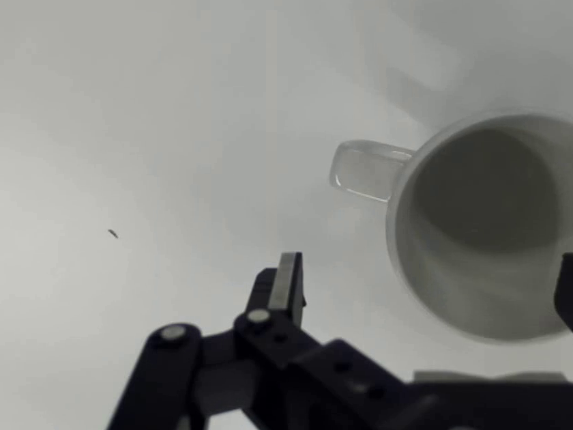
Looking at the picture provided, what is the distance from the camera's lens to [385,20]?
0.247m

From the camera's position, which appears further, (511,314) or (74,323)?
(74,323)

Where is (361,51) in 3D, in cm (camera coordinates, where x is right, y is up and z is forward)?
(4.2, 9.1, 25.5)

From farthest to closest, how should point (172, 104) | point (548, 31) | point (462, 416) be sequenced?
point (172, 104) > point (548, 31) > point (462, 416)

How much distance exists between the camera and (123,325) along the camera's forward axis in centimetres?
34.5

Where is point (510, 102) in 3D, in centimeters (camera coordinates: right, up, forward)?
(12.1, 6.1, 24.1)

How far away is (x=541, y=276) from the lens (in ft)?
0.650

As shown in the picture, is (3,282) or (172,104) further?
(3,282)

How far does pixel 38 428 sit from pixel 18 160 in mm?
214

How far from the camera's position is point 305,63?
0.868 ft

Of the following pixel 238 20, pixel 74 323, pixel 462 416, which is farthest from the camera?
pixel 74 323

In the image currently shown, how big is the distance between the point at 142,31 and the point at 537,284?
0.836 ft

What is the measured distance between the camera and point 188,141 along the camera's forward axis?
0.969ft

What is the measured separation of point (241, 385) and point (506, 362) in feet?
0.754

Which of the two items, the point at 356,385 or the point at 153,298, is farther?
the point at 153,298

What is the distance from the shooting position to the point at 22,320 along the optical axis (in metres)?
0.365

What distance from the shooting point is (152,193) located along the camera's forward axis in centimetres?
31.1

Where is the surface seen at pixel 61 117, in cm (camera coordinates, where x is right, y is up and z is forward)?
(-14.1, 6.2, 31.3)

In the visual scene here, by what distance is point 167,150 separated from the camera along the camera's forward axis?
0.986 ft

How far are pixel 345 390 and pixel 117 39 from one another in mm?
271

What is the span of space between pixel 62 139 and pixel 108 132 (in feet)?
0.108

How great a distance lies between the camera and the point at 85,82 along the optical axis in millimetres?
303

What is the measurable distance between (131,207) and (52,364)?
0.147 metres
